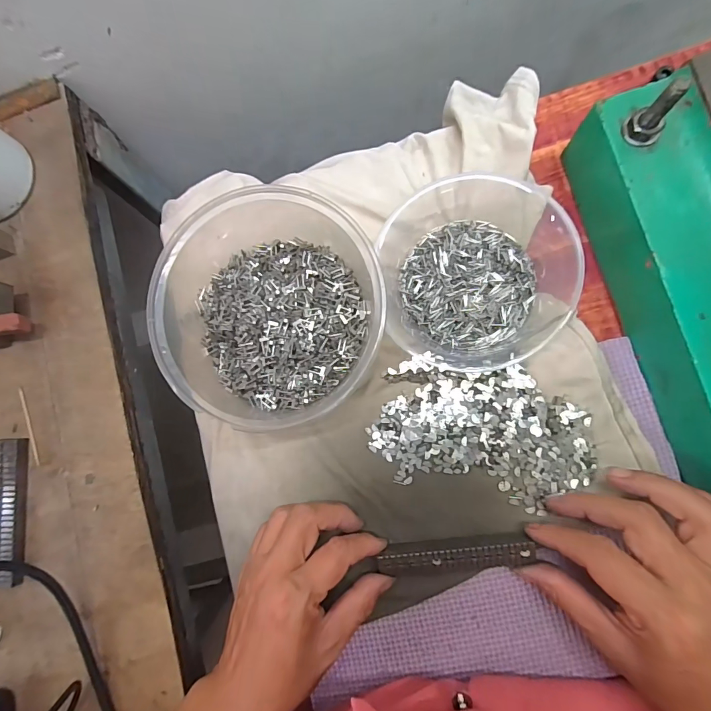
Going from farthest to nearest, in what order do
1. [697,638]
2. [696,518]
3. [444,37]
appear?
[444,37] → [696,518] → [697,638]

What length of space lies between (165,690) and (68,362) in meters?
0.232

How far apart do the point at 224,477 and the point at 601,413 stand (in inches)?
10.44

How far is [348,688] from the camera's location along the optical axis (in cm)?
26.6

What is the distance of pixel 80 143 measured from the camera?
311 millimetres

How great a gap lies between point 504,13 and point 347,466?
1.422 feet

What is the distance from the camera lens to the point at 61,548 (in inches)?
10.54

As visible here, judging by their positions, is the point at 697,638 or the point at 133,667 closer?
the point at 697,638

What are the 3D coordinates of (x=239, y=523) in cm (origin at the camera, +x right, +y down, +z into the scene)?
(-8.6, 12.4, 28.9)

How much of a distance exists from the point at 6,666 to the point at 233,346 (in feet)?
0.879

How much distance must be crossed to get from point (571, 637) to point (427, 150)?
35.1 centimetres

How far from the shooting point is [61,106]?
12.10 inches

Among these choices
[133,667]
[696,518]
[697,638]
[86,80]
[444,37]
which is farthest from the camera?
[444,37]

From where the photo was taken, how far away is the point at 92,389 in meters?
0.281

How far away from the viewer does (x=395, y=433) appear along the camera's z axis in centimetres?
28.0

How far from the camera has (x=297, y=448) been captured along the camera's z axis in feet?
0.937

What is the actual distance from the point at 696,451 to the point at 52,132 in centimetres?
50.0

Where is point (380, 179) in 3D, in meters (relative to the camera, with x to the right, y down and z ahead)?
(0.018, -0.136, 0.315)

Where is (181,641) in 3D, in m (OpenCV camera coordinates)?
(-0.117, 0.191, 0.259)

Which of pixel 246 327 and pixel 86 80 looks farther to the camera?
pixel 86 80

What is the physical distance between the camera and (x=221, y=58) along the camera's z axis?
378 millimetres

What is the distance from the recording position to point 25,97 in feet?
1.015

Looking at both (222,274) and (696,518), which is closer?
(696,518)
